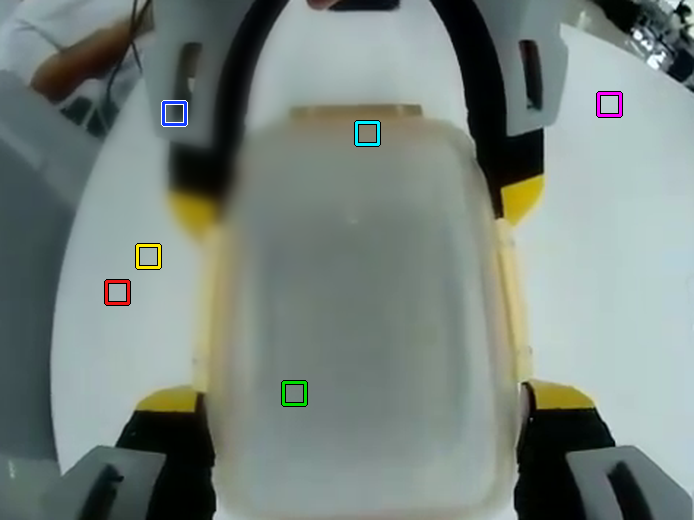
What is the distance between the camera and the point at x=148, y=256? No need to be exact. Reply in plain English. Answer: It's 190 mm away.
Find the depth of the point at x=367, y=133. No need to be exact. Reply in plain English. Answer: The camera is 189 mm from the point at x=367, y=133.
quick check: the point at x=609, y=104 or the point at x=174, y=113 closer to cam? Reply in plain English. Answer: The point at x=174, y=113 is in front.
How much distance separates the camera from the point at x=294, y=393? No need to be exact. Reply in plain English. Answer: I'd say 148 mm.
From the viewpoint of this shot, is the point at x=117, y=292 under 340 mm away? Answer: yes
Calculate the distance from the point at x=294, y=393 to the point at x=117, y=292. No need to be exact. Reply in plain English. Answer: 152 mm
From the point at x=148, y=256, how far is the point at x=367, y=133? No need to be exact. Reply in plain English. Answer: approx 176 mm
